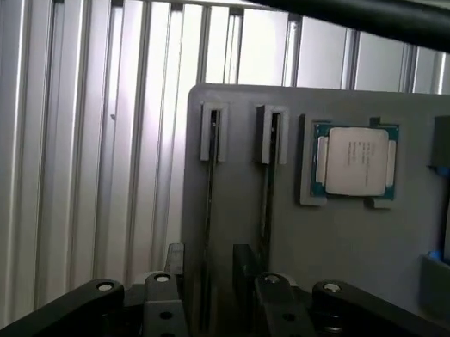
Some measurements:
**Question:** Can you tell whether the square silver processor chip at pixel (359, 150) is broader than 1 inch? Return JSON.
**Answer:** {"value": true}

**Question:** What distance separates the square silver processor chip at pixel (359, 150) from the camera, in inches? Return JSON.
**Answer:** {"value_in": 8.2}

